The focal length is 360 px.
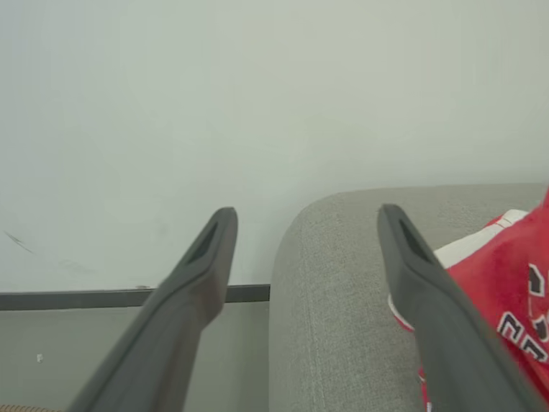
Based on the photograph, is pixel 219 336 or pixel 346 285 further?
pixel 219 336

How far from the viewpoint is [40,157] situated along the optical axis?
53.6cm

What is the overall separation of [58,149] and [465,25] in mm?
570

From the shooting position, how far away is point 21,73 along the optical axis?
1.528 ft

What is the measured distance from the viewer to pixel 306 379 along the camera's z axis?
264mm

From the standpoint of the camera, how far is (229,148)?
1.718ft

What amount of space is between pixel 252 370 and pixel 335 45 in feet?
1.70

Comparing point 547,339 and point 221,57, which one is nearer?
point 547,339

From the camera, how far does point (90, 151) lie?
530 mm

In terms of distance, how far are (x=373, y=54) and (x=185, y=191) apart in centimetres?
33.5

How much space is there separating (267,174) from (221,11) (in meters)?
0.23

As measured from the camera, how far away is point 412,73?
454 mm

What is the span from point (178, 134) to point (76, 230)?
264 millimetres

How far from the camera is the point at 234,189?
0.56m

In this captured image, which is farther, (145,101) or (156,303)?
(145,101)

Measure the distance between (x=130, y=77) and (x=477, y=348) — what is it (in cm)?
49.9

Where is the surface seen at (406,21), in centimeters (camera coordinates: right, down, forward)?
(15.9, -22.0, 41.8)

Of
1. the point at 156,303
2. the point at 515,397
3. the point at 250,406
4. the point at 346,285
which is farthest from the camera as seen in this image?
the point at 250,406

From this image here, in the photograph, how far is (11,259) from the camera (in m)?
0.66

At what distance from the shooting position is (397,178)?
1.799 feet

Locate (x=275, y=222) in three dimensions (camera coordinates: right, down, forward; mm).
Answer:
(4, 27, 602)

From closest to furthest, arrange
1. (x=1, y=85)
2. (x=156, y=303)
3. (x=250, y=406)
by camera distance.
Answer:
(x=156, y=303)
(x=1, y=85)
(x=250, y=406)

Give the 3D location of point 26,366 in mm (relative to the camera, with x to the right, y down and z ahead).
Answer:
(-424, 275, 624)
